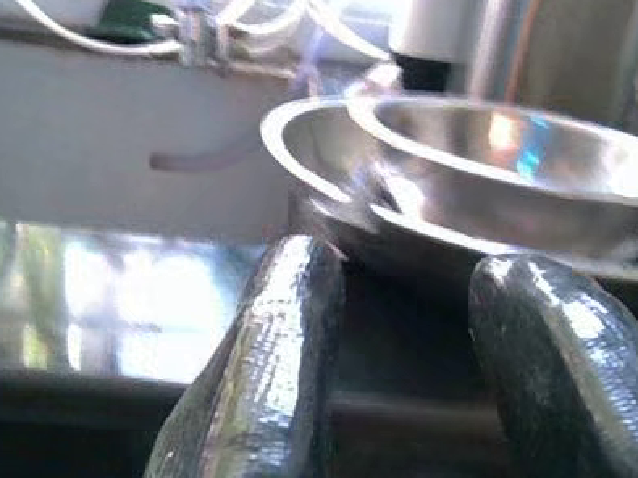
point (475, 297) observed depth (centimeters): 9.8
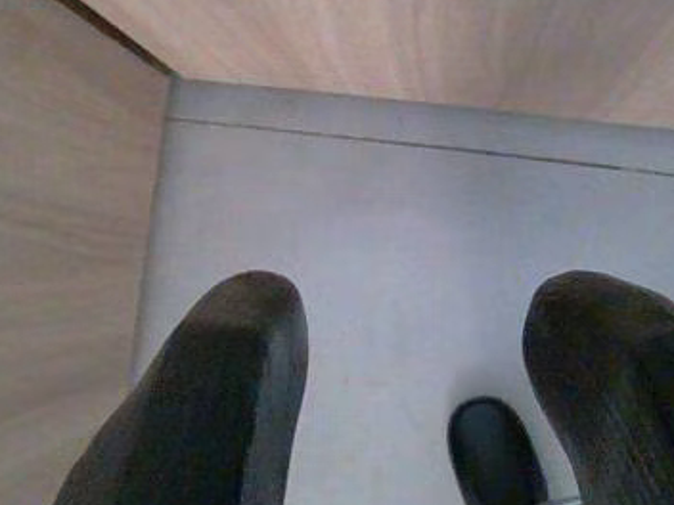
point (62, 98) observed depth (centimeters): 50.4
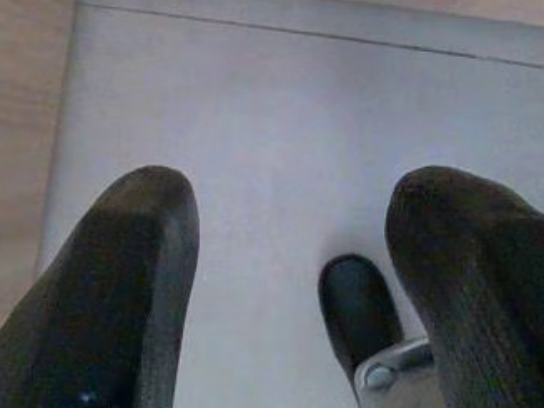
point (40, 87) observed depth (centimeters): 60.0
